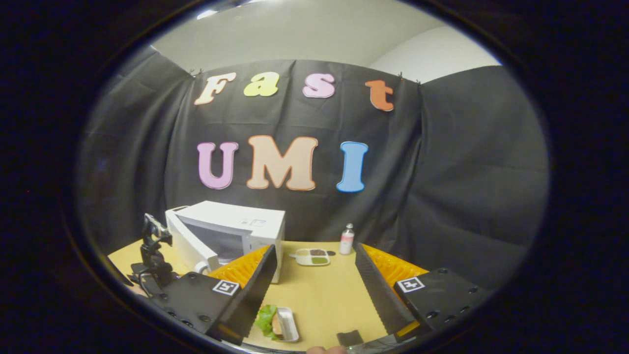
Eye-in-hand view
Between the spot at 301,192 and the spot at 228,267, which is at greater depth?
a: the spot at 301,192
b: the spot at 228,267
-> a
Distance of the spot at 248,103 from the lens?
a: 3.536 meters
b: 1.671 meters
c: 0.790 meters
-> c
What is the Euclidean distance between the spot at 301,192 and the spot at 228,267?
a: 0.366 meters
b: 0.743 meters
-> b
Find the distance between the spot at 439,239 and the camera.
a: 5.542 meters
b: 2.594 meters
c: 0.568 meters
d: 1.214 meters
-> c
Where along the depth axis is the spot at 354,196, counting from the camera?
a: 1.853 meters
b: 3.920 meters
c: 0.876 meters
d: 0.414 meters
-> c
